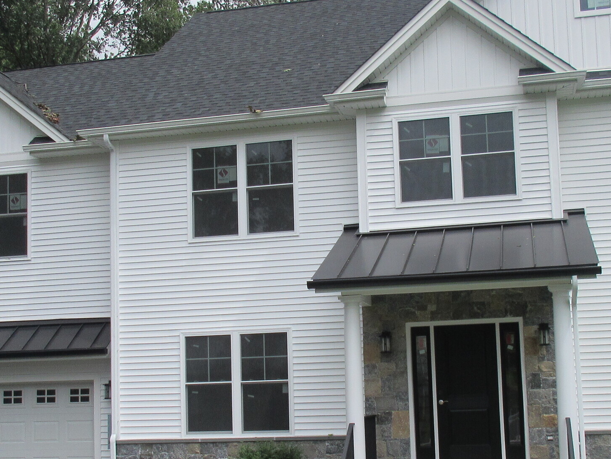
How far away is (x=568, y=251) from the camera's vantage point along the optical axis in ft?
34.1

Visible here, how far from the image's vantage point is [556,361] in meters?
10.6

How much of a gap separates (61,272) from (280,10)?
6.95 m

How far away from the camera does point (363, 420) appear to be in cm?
1096

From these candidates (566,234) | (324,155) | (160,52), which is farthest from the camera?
(160,52)

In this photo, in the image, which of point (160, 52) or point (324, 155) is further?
point (160, 52)

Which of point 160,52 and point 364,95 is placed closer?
point 364,95

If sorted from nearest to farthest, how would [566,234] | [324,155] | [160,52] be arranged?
1. [566,234]
2. [324,155]
3. [160,52]

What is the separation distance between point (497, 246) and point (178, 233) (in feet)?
16.3

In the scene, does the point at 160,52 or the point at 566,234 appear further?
the point at 160,52

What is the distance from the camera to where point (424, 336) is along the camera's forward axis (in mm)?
12113

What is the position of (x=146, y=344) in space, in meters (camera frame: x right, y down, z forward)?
(-2.42, 1.75, 13.05)

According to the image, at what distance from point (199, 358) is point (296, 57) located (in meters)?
5.59

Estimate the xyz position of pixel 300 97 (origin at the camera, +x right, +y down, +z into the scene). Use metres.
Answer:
(-0.08, -2.01, 13.49)

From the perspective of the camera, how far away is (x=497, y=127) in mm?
12020

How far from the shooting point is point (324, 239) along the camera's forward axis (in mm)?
12803

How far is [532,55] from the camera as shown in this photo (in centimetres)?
1168

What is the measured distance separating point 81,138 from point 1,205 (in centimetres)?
196

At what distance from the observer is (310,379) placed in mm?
12383

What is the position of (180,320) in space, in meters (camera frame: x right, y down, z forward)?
(-1.89, 1.38, 12.98)

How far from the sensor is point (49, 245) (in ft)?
46.6

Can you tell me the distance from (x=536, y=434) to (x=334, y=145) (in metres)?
5.13

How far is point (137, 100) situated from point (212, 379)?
5056 millimetres
